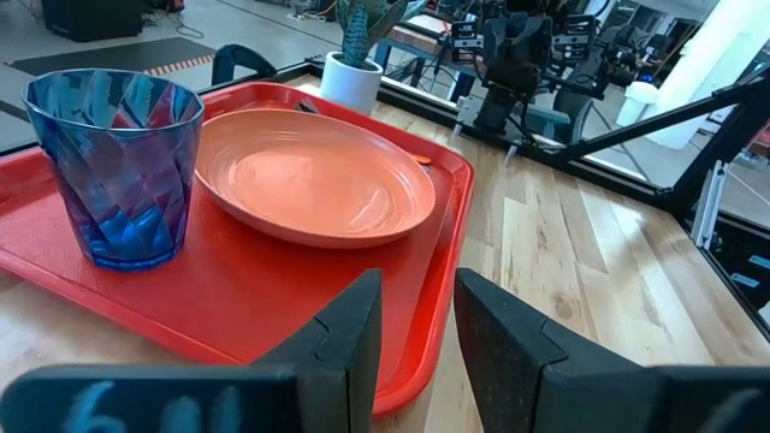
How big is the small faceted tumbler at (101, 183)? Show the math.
Real size ≈ 12.4 cm
Endpoints: (90, 258), (118, 71)
Size in the image = sqrt((118 - 90)^2 + (258 - 71)^2) = 189 px
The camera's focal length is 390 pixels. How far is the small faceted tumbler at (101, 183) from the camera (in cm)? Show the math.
Distance = focal length * real size / size in the image = 390 * 12.4 / 189 = 25.6 cm
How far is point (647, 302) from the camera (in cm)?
43.1
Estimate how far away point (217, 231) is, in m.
0.323
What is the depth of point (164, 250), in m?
0.273
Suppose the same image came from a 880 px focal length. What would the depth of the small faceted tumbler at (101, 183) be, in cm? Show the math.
Distance = focal length * real size / size in the image = 880 * 12.4 / 189 = 57.7 cm
